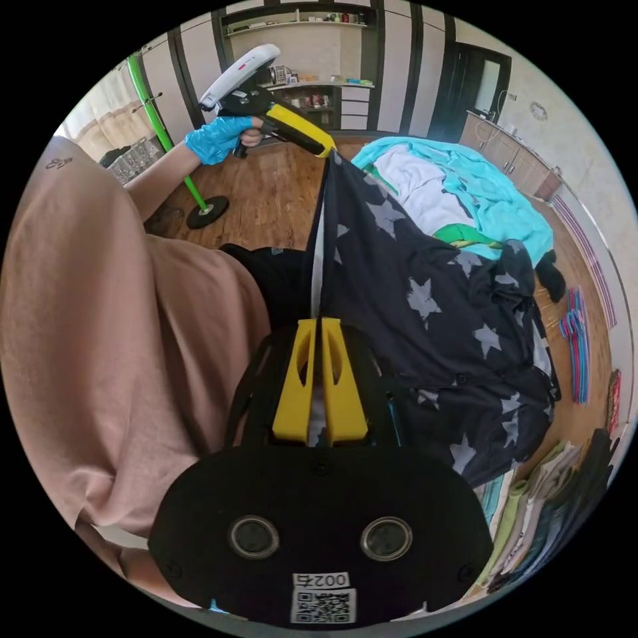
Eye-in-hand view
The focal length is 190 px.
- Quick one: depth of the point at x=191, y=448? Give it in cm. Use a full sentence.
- Along the camera's viewing axis, the point at x=191, y=448 is 9.9 cm out.
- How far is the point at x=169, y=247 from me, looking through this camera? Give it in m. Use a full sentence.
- The distance from the camera to the point at x=169, y=247 is 0.164 m.
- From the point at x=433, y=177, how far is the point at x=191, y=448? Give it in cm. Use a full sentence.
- Going straight from the point at x=433, y=177 to the point at x=191, y=448 covers 80.1 cm.
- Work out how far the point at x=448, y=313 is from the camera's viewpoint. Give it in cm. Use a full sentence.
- The point at x=448, y=313 is at a depth of 30.6 cm.
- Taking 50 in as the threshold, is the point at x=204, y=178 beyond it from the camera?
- yes
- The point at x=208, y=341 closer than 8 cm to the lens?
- no
